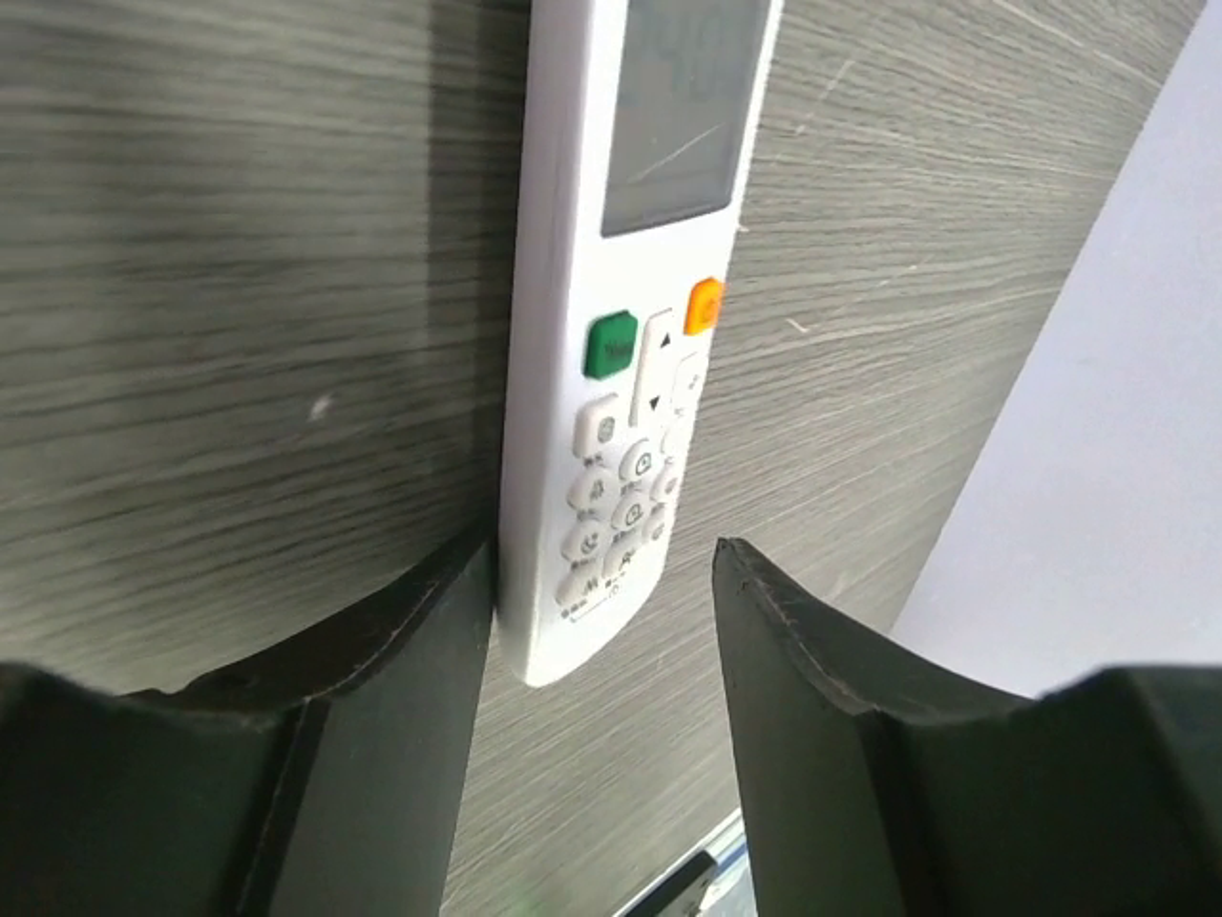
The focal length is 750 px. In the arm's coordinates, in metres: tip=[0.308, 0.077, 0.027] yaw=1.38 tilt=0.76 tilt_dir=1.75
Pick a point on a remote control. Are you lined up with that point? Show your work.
Remote control: at (642, 86)
Spot straight below the gripper: (599, 548)
Gap right in the picture ≈ 0.005 m
Gap up in the picture ≈ 0.084 m
Picture right, in the arm's axes = (cos(yaw), sin(yaw)) = (cos(1.38), sin(1.38)) = (0.190, 0.982)
Picture up, in the arm's axes = (-sin(yaw), cos(yaw)) = (-0.982, 0.190)
Move = gap right × picture right + gap up × picture up = 0.005 × (0.190, 0.982) + 0.084 × (-0.982, 0.190) = (-0.082, 0.021) m
New position = tip + move = (0.308, 0.077) + (-0.082, 0.021) = (0.226, 0.098) m
Length of the move = √((-0.082)² + 0.021²) = 0.085 m
Lined up (within 0.02 m)? 0.085 ≥ 0.02, so no
